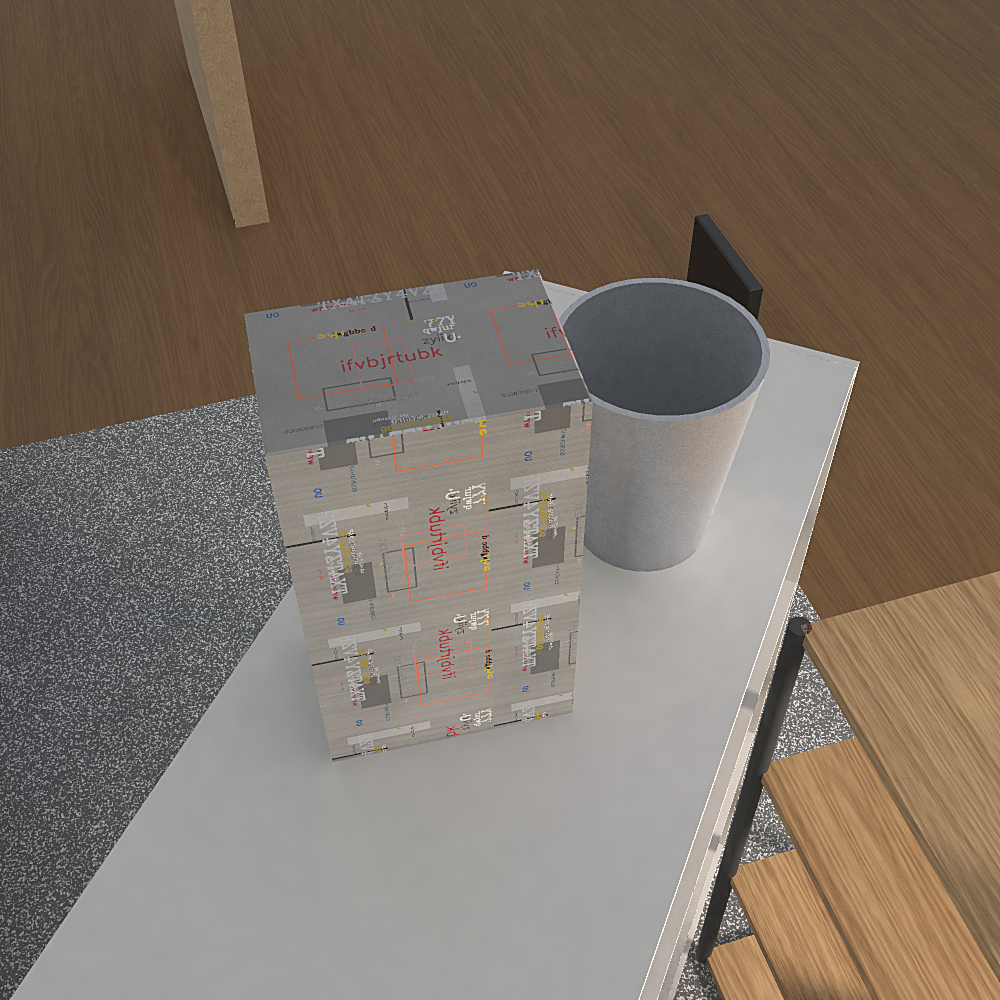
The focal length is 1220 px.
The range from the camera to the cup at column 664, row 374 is 53cm.
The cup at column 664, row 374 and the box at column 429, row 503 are 19cm apart.
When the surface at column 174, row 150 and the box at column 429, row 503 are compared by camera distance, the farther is the surface at column 174, row 150.
